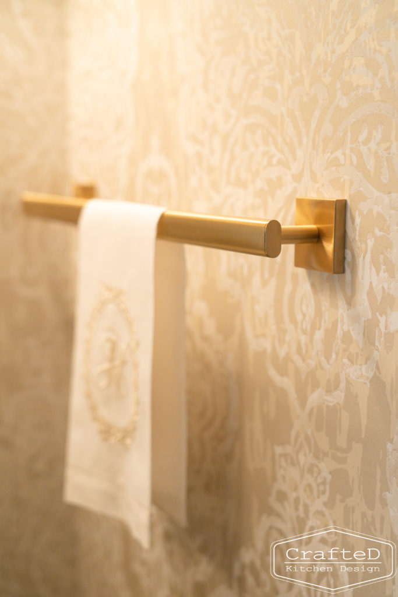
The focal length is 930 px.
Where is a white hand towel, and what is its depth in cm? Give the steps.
Position in the image: (128, 369)
Edges: (126, 202), (145, 545)
Apparent size = √((145 − 126)² + (545 − 202)²) = 344 px
Physical size ≈ 27.4 cm
Distance = focal length × physical size / apparent size = 930 × 27.4 / 344 = 74.1 cm
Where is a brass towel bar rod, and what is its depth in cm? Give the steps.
Position in the image: (203, 227)
Edges: (24, 203), (329, 244)
Apparent size = √((329 − 24)² + (244 − 203)²) = 308 px
Physical size ≈ 20.7 cm
Distance = focal length × physical size / apparent size = 930 × 20.7 / 308 = 62.5 cm
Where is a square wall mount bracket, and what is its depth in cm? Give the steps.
Position in the image: (327, 234)
Edges: (321, 199), (323, 271)
Apparent size = √((323 − 321)² + (271 − 199)²) = 72 px
Physical size ≈ 4.8 cm
Distance = focal length × physical size / apparent size = 930 × 4.8 / 72 = 62.0 cm
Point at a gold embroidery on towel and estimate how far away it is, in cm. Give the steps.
Position in the image: (111, 367)
Edges: (108, 286), (115, 442)
Apparent size = √((115 − 108)² + (442 − 286)²) = 156 px
Physical size ≈ 12.7 cm
Distance = focal length × physical size / apparent size = 930 × 12.7 / 156 = 75.7 cm
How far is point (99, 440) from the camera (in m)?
0.775
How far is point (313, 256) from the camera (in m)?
0.631
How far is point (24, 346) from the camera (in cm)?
98.6
